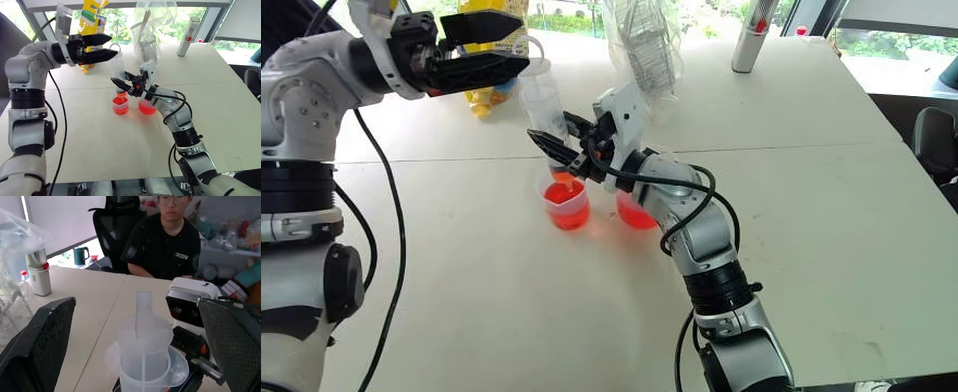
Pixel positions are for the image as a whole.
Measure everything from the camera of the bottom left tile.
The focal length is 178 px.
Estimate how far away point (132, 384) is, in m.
0.136
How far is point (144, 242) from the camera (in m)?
1.039
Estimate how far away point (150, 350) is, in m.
0.124
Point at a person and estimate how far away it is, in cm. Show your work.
Position in the image: (169, 235)
Opposite edges: (132, 230), (197, 230)
Apparent size = 197 - 132 = 65 px
Real size ≈ 38.9 cm
Distance = focal length * real size / apparent size = 178 * 38.9 / 65 = 106.5 cm
